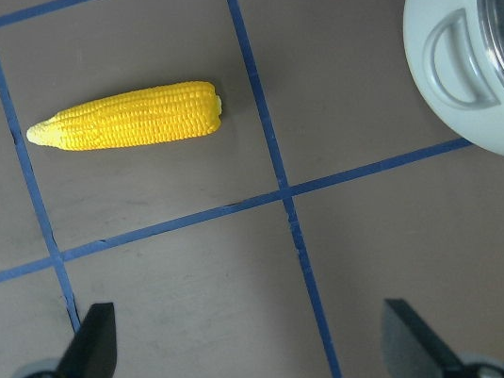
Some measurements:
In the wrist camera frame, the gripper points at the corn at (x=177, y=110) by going up.
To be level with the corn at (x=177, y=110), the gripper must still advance 0.230 metres.
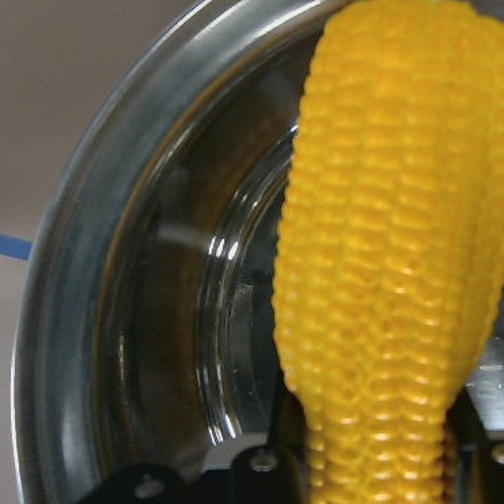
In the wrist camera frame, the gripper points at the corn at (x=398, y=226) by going up.
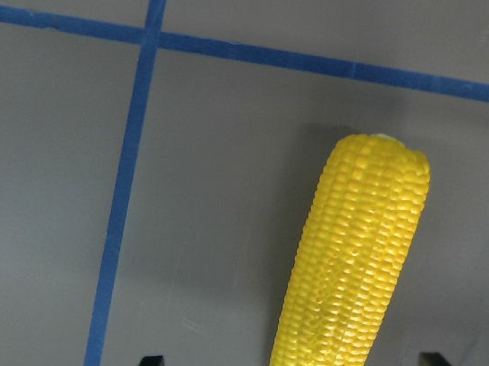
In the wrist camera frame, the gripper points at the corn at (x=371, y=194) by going up.
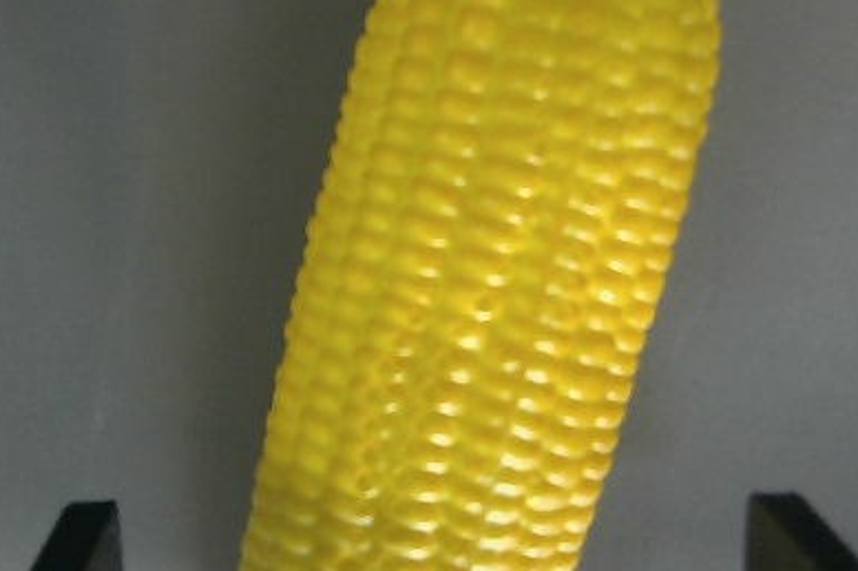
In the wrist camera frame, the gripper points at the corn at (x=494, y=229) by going up.
